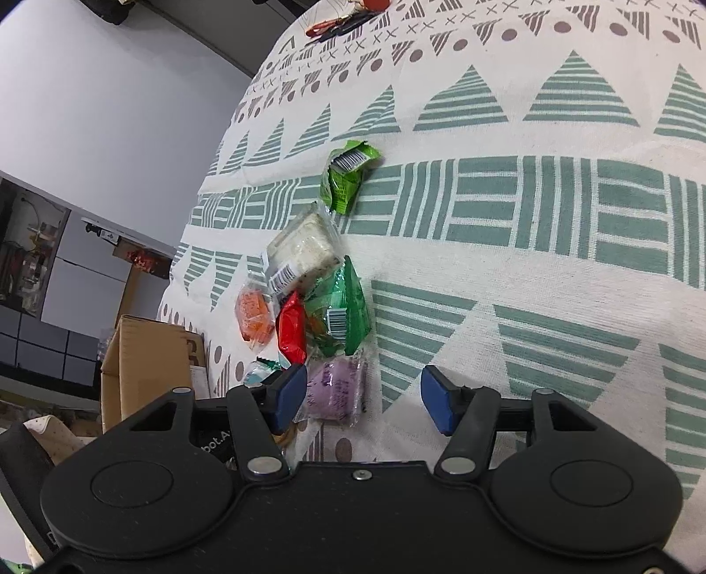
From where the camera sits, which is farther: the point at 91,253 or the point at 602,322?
the point at 91,253

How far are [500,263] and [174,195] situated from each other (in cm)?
139.9

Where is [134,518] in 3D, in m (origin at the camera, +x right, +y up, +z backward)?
(-0.037, -0.037, -0.034)

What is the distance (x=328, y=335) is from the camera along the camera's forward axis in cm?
18.4

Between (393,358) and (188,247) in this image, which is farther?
(188,247)

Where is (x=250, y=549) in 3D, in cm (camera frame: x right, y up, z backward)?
(-1.6, -3.8, -3.5)

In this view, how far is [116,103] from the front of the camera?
87.4 cm

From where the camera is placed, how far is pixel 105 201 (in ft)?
3.133

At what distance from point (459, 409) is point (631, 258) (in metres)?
0.105

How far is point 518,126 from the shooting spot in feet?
0.526

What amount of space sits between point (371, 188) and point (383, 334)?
0.105 metres

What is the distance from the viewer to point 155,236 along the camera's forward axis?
3.803ft

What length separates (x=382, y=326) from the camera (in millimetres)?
189

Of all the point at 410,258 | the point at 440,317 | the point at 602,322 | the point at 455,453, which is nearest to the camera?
the point at 455,453

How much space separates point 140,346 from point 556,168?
1.146 ft

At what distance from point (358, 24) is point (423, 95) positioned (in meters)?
0.232

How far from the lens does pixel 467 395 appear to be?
93 millimetres

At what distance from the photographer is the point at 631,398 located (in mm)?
95

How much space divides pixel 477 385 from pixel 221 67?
1660 millimetres

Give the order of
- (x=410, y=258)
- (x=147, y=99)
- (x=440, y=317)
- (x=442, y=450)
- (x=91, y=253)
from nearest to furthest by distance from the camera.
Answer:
(x=442, y=450) < (x=440, y=317) < (x=410, y=258) < (x=147, y=99) < (x=91, y=253)

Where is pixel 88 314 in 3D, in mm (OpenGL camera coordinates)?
(-2005, -178, -1784)

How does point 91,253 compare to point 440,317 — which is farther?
point 91,253

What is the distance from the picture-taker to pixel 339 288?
0.177 metres
